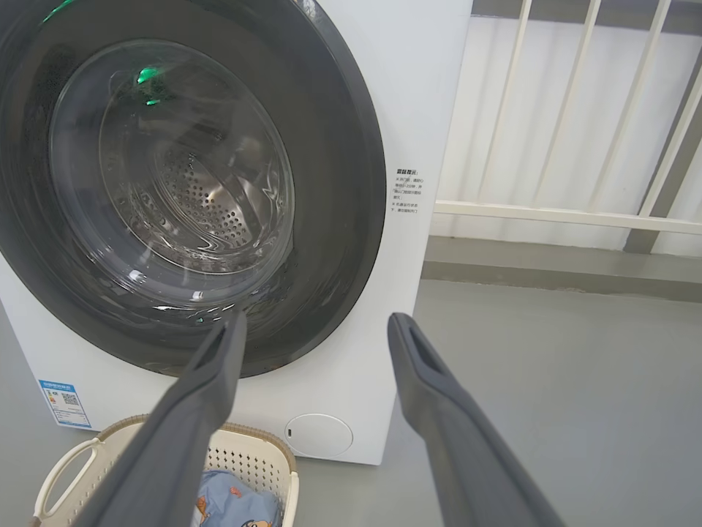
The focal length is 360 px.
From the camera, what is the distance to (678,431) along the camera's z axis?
0.748 m

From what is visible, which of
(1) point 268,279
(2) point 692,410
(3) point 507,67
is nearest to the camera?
(1) point 268,279

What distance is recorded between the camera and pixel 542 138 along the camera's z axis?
1.220m

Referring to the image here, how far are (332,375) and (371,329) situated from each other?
9.4 centimetres

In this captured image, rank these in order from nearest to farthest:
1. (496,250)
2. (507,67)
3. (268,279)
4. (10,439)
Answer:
(268,279) → (10,439) → (507,67) → (496,250)

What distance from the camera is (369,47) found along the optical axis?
32.0 cm

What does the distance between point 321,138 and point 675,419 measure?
918 mm

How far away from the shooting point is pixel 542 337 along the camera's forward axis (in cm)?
101.5

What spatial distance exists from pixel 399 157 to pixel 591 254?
132.0cm

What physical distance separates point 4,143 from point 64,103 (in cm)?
7.8

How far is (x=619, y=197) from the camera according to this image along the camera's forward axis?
51.05 inches

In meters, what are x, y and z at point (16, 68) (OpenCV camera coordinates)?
(-0.324, -0.191, 0.300)

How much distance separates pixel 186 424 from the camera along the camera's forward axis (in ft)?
0.205

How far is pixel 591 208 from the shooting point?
1277 millimetres

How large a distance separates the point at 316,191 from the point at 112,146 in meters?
0.257

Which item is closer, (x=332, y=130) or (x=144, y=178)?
(x=332, y=130)

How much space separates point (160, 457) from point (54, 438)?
0.738m

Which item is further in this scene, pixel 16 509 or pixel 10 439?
pixel 10 439

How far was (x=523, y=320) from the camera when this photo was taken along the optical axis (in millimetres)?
1076

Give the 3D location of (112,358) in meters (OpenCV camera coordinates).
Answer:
(-0.341, 0.137, 0.474)

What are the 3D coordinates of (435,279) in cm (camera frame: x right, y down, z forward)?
(28.5, 5.6, 127.8)

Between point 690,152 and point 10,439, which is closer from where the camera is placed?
point 10,439

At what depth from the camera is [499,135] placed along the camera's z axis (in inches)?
46.74
